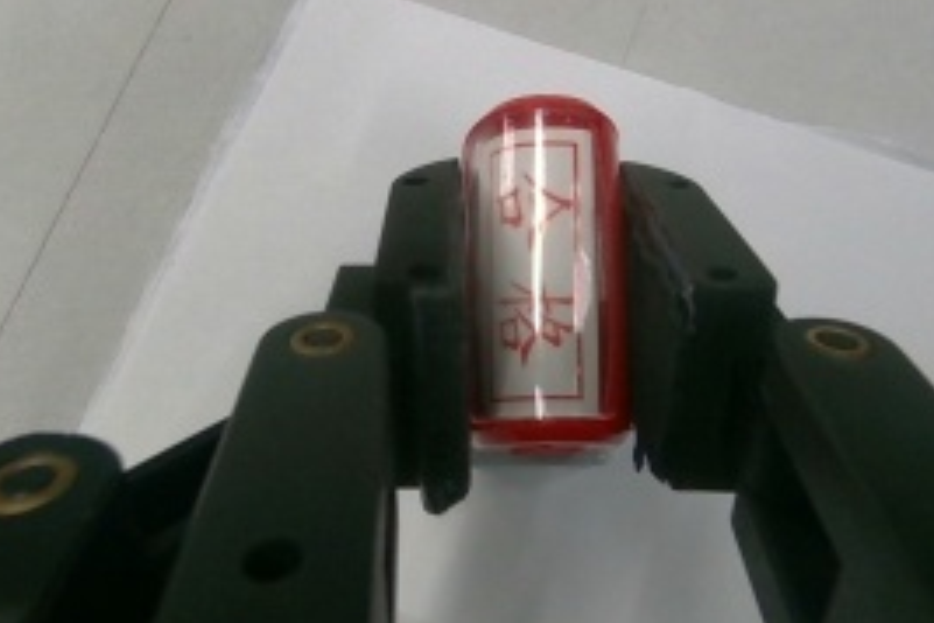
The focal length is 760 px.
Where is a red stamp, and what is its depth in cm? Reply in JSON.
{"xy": [543, 278], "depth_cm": 10.0}
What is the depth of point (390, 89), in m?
0.146
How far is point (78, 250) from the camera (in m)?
0.143
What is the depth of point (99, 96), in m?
0.150
